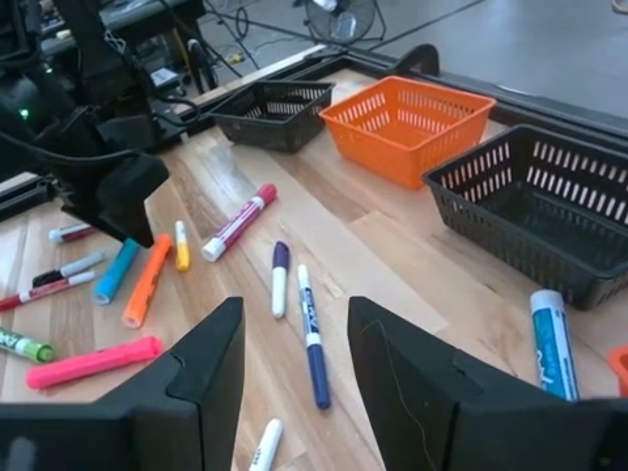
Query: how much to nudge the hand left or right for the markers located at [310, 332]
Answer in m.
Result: 0.031 m right
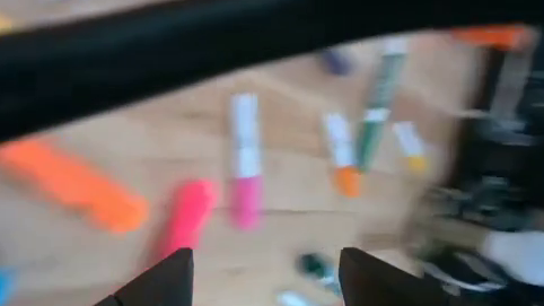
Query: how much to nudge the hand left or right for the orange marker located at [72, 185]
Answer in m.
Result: 0.080 m left
